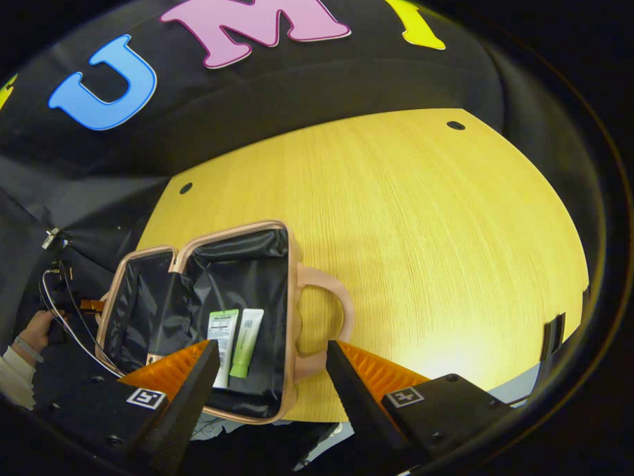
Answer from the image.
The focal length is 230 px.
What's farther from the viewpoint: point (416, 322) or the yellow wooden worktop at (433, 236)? The yellow wooden worktop at (433, 236).
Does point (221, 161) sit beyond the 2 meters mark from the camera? No.
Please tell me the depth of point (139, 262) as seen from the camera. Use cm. 37.6 centimeters.
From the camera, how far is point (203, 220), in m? 0.509 meters.
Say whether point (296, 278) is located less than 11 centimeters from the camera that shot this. No.
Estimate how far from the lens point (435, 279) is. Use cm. 29.4 centimeters.
